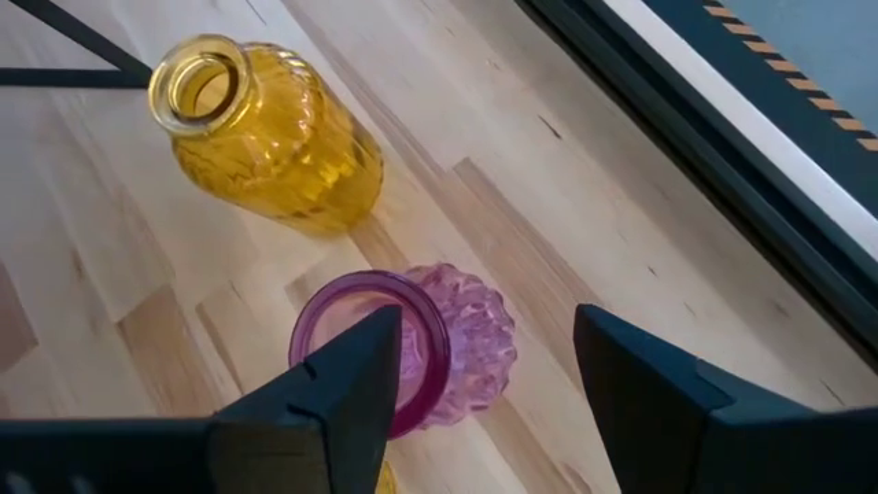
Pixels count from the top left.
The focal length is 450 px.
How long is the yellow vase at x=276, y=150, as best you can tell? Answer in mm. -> Around 99 mm long.
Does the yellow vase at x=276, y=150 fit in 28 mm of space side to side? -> no
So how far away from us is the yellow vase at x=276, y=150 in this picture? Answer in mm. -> About 149 mm.
